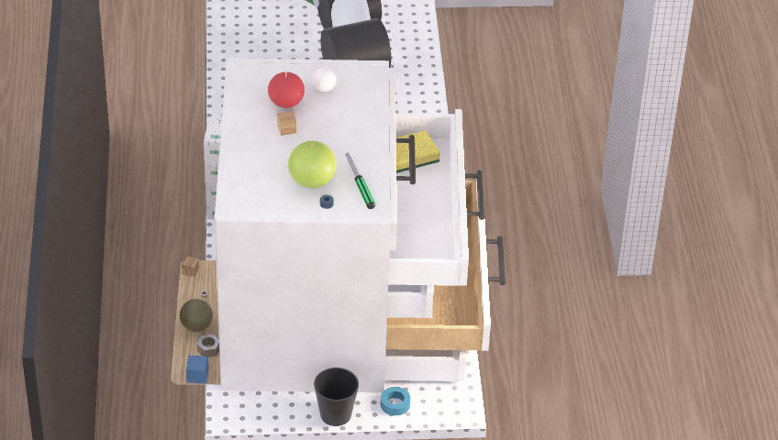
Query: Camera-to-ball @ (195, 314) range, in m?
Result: 4.07 meters.
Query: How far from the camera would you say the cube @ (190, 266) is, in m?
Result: 4.20 meters.
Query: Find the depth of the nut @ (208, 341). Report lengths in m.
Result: 4.08 meters.
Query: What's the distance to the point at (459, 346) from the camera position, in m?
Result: 3.96 meters.
